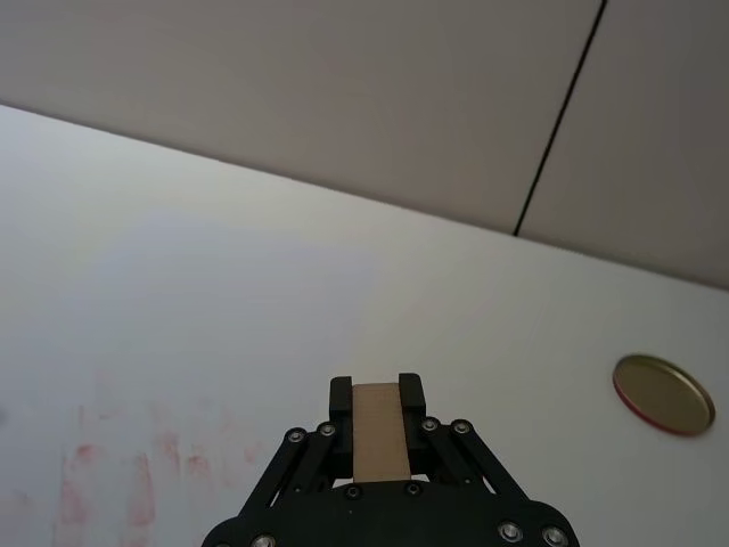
Question: whats closer to the camera point (153,352) or point (424,301)
Answer: point (153,352)

Question: Tell me how far into the scene point (695,75) sits, measured from the camera.
Answer: about 348 millimetres

Question: Camera distance of point (632,206)?
Answer: about 424 millimetres

Question: which one closer to camera, point (365,140) or point (663,329)?
Answer: point (663,329)

Question: Estimate depth: point (494,472).
Answer: about 137 millimetres

Question: Taking depth into account, what's the distance between point (695,75) and point (365,140)?
Answer: about 281 millimetres

